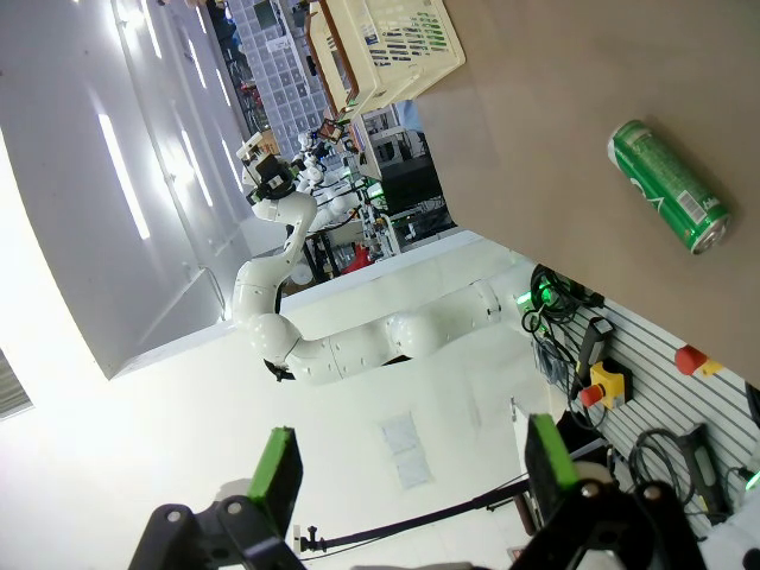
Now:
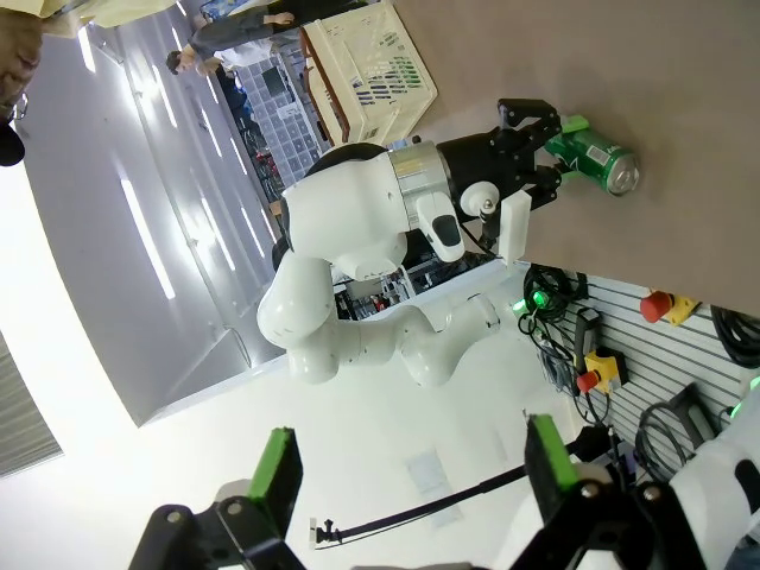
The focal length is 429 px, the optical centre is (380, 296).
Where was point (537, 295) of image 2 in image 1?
[545, 291]
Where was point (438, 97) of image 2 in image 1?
[465, 65]
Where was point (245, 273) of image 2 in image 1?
[222, 209]
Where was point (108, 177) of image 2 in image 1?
[85, 112]
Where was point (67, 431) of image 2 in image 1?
[37, 386]
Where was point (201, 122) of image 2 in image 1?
[187, 53]
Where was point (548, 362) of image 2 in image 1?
[543, 354]
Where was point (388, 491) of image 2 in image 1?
[361, 451]
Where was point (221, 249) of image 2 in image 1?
[199, 186]
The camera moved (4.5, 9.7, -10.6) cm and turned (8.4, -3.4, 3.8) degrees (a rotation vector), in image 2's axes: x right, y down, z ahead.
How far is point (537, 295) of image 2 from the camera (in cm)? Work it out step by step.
Same point in image 1: (545, 291)
Lens distortion: too large to triangulate
Depth ≈ 99.7 cm
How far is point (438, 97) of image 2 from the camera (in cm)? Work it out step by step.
Same point in image 1: (465, 65)
Lens distortion: too large to triangulate
Depth ≈ 82.5 cm
